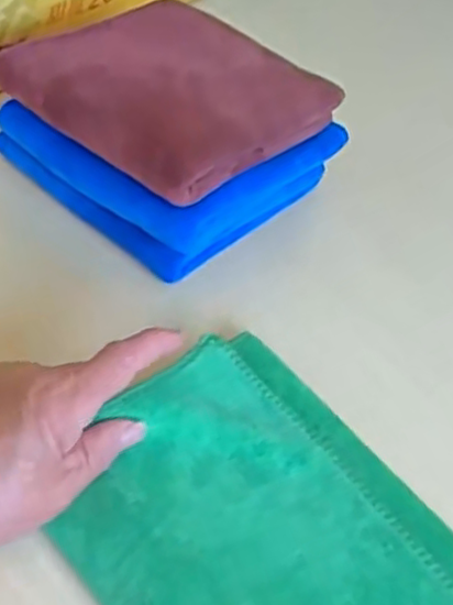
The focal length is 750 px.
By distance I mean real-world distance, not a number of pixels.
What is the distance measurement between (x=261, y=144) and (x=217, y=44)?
0.105m

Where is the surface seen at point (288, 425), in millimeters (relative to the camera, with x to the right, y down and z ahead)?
(32, 65, 403)

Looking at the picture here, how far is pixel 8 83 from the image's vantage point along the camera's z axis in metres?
0.473

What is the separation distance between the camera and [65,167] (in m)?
0.492

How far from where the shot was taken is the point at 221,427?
1.274ft

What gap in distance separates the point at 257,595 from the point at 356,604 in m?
0.045

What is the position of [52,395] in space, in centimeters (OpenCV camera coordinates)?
(-7.7, 4.1, 32.2)

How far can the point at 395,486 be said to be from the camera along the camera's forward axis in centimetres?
39.6

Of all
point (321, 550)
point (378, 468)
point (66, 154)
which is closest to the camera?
point (321, 550)

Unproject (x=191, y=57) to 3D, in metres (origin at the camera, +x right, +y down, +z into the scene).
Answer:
(-0.024, -0.164, 0.500)

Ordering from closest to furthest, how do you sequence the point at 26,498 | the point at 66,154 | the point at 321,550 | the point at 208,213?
the point at 26,498, the point at 321,550, the point at 208,213, the point at 66,154

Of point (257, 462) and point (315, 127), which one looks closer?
point (257, 462)

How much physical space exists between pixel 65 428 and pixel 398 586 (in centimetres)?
16.9

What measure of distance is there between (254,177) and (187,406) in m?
0.161

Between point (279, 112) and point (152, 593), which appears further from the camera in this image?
point (279, 112)

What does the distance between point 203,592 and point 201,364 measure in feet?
0.405

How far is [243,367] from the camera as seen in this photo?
42.0 cm

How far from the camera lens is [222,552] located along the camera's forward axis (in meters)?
0.346

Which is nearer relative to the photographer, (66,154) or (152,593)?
(152,593)

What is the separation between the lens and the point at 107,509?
0.343m

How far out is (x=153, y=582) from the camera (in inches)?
12.71

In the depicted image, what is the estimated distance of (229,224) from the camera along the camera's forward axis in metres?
0.478

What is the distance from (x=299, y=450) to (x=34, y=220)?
286 mm
